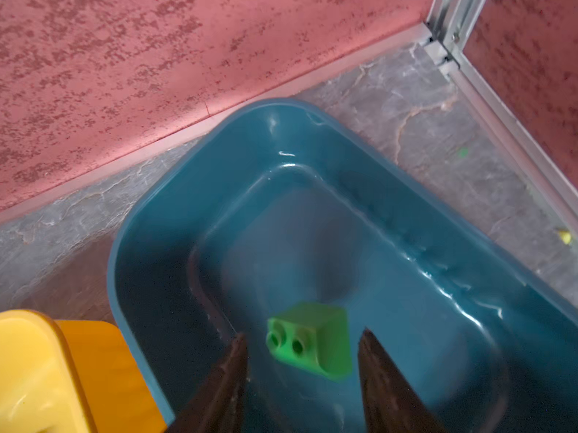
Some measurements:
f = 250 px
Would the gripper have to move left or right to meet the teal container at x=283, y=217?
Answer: left
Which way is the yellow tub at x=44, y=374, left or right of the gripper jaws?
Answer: left
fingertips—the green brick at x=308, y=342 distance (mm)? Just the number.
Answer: 25
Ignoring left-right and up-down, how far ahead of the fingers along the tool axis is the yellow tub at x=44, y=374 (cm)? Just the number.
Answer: 5.7
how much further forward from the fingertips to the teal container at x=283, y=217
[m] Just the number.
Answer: 0.115
